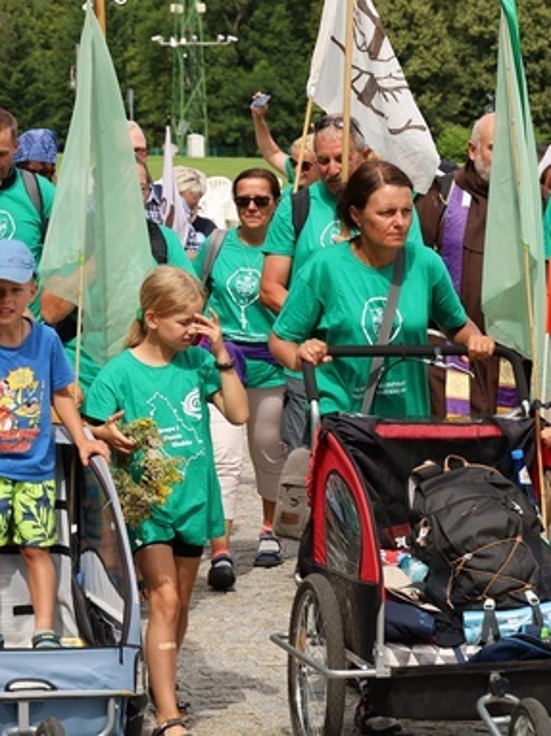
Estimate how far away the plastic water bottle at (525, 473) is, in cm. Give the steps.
Endpoints: (517, 449), (530, 502)
Real size: about 17.4 cm
Apparent size = sqrt((530 - 517)^2 + (502 - 449)^2) = 55 px
Focal length: about 3420 px
Distance = focal length * real size / apparent size = 3420 * 17.4 / 55 = 1082.0 cm
